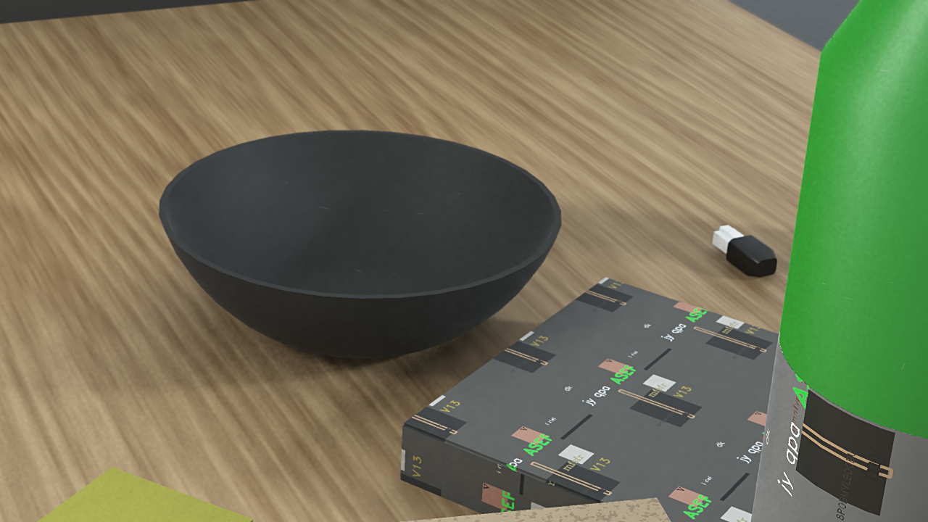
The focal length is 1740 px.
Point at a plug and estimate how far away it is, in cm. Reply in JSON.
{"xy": [746, 252], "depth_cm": 83.9}
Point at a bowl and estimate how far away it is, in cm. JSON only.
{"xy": [359, 237], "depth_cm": 83.3}
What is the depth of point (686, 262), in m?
0.854
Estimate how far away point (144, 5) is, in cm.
115.3
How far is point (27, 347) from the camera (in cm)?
74.7
